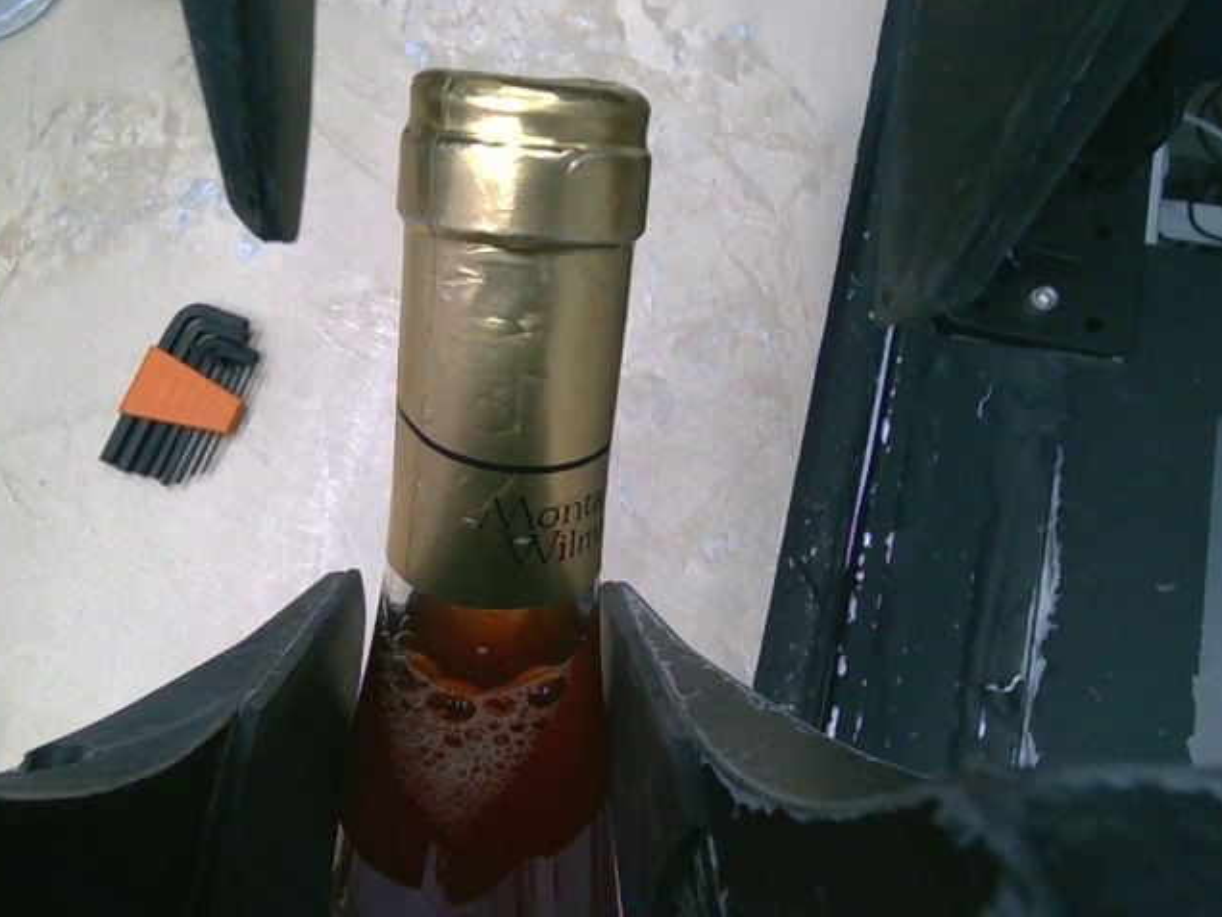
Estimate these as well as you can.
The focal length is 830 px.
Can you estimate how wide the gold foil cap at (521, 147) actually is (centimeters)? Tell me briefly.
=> My estimate is 1.6 cm.
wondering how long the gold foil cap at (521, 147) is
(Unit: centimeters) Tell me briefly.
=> It's about 2.7 cm long.
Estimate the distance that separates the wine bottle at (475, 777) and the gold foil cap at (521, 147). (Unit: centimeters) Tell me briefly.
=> I'd say 8.4 cm.
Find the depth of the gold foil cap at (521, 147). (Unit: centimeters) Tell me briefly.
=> I'd estimate 8.5 cm.
